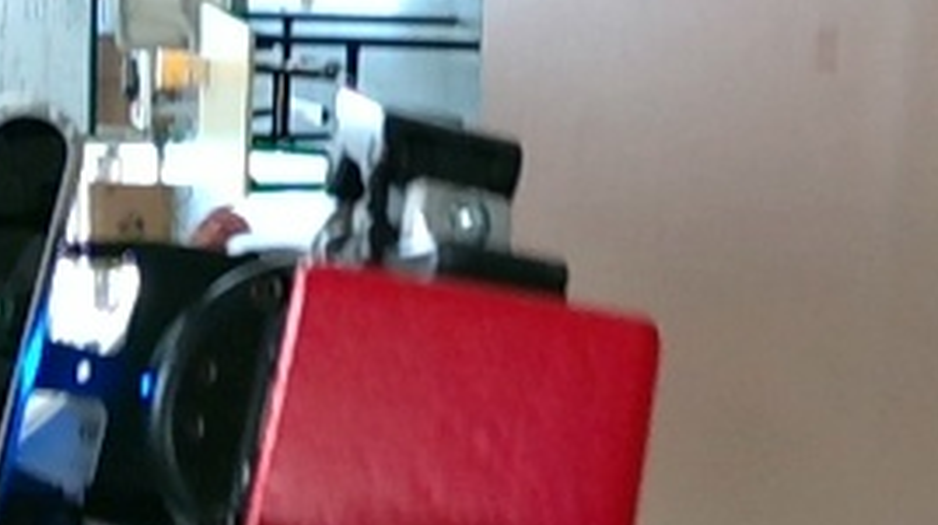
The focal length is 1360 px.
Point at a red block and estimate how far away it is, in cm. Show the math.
Location: (453, 432)
Endpoints: (259, 452), (636, 515)
Size in the image = sqrt((636 - 259)^2 + (515 - 452)^2) = 382 px
Real size: about 5.0 cm
Distance from the camera = focal length * real size / size in the image = 1360 * 5.0 / 382 = 17.8 cm
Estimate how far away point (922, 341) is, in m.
0.797
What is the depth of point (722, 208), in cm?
102.5
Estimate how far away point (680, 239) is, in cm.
108.5
